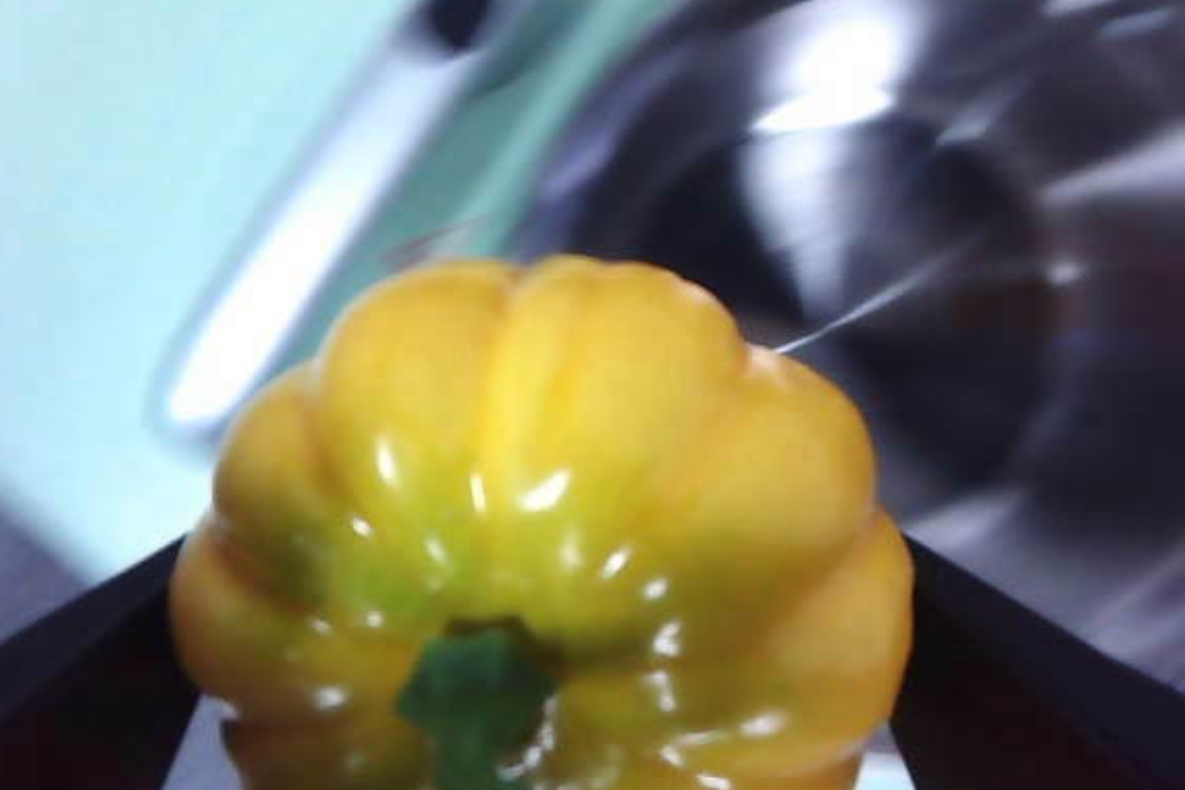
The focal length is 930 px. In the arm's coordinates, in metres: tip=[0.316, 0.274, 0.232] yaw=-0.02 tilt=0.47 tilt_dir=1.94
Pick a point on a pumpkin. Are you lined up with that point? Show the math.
Pumpkin: pixel (545, 547)
Going straight down, the gripper lands at: (543, 550)
Offset right in the image ≈ 0.008 m
Offset up in the image ≈ 0.008 m
Image right, in the arm's axes = (cos(yaw), sin(yaw)) = (cos(-0.02), sin(-0.02)) = (1.000, -0.020)
Image up, in the arm's axes = (-sin(yaw), cos(yaw)) = (0.020, 1.000)
Move = offset right * image right + offset up * image up = 0.008 * (1.000, -0.020) + 0.008 * (0.020, 1.000) = (0.008, 0.008) m
New position = tip + move = (0.316, 0.274) + (0.008, 0.008) = (0.324, 0.282) m
Distance to move = sqrt(0.008^2 + 0.008^2) = 0.011 m
Lined up (within 0.02 m)? 0.011 < 0.02, so yes
